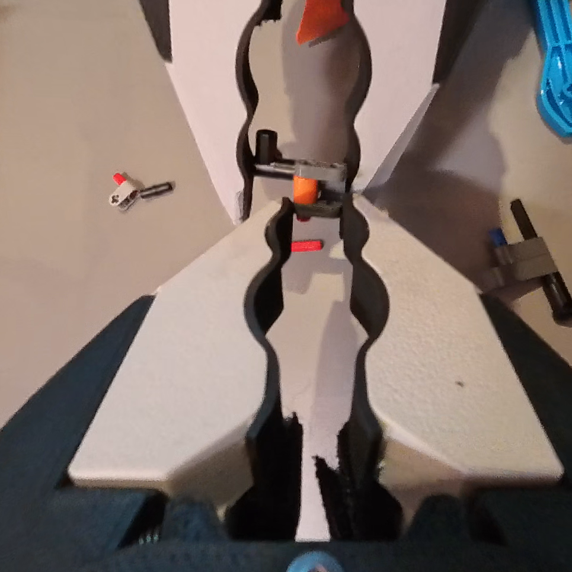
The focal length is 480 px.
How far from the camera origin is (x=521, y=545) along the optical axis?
5.6 centimetres

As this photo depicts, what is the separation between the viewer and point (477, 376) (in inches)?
2.98

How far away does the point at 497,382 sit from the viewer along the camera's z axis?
75 mm

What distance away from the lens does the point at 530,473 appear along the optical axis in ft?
0.206

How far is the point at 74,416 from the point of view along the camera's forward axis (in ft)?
0.246

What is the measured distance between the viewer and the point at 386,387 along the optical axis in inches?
2.97

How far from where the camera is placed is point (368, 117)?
0.450 feet

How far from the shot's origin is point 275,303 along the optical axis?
10.8cm

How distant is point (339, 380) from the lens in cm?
21.2
